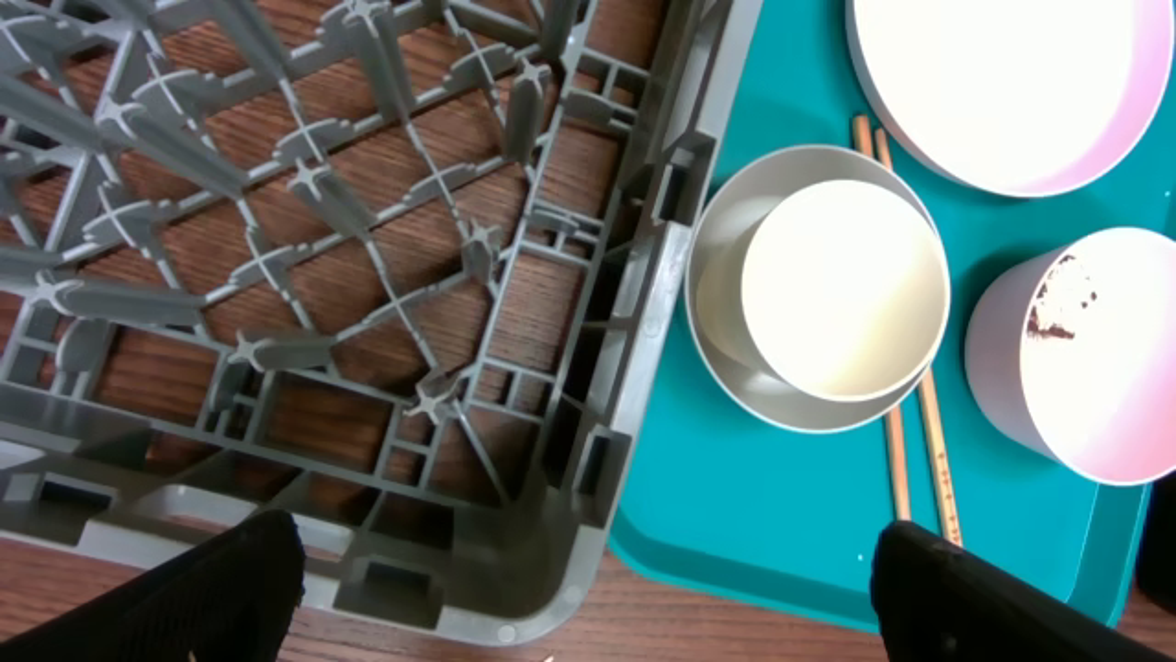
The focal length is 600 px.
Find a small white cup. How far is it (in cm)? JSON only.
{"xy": [822, 304], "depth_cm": 20.6}
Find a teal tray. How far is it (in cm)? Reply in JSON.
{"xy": [754, 513], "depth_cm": 29.1}
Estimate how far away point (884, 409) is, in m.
0.251
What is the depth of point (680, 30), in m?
0.247
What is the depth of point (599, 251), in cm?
26.2
